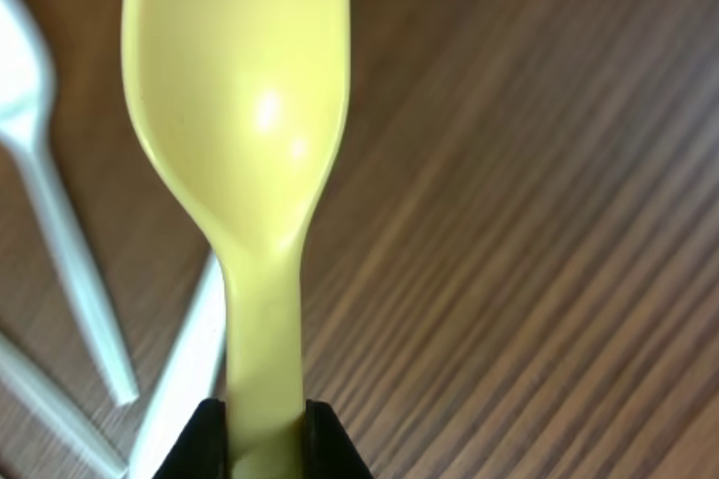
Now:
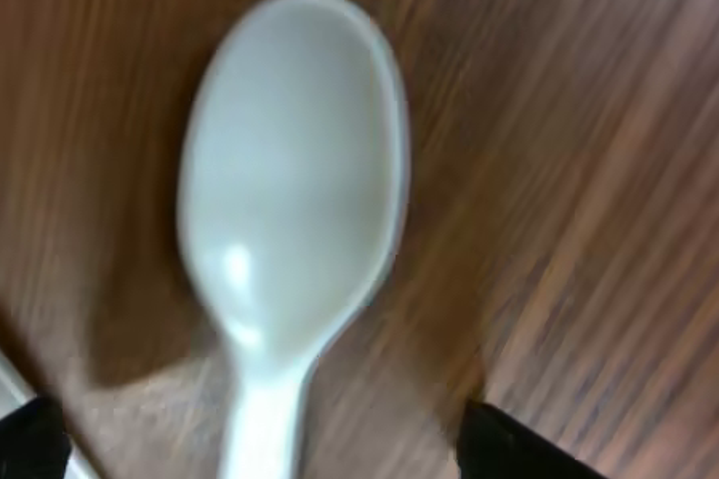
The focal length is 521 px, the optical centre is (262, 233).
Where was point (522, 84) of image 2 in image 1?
[387, 136]
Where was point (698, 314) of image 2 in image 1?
[457, 273]
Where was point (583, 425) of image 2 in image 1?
[394, 327]
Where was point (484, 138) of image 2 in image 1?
[366, 158]
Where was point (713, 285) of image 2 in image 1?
[464, 258]
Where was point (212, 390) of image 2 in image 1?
[205, 262]
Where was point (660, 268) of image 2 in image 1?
[440, 242]
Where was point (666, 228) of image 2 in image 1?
[444, 222]
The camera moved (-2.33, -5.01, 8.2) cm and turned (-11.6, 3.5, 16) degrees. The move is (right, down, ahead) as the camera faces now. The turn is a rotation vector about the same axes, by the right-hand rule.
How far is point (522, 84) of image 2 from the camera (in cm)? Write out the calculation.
Same point in image 1: (387, 136)
Lens distortion: small
Without the rotation = (387, 136) rotated by (11.6, -3.5, -16) degrees = (313, -5)
Shift in x = 313 − 522 = -209 px
Pixels from centre = 313 − 262 = 51 px
Depth = (focal length × move right − pixels from centre × move ahead) ÷ shift = (521 × (-2.33) − 51 × 8.2) ÷ (-209) = (-1213.93 − 418.2) ÷ (-209) = -1632.13 ÷ (-209) = 7.8 cm
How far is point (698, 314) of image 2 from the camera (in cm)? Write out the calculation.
Same point in image 1: (457, 273)
Lens distortion: small
Without the rotation = (457, 273) rotated by (11.6, -3.5, -16) degrees = (413, 118)
Shift in x = 413 − 698 = -285 px
Pixels from centre = 413 − 262 = 151 px
Depth = (focal length × move right − pixels from centre × move ahead) ÷ shift = (521 × (-2.33) − 151 × 8.2) ÷ (-285) = (-1213.93 − 1238.2) ÷ (-285) = -2452.13 ÷ (-285) = 8.6 cm
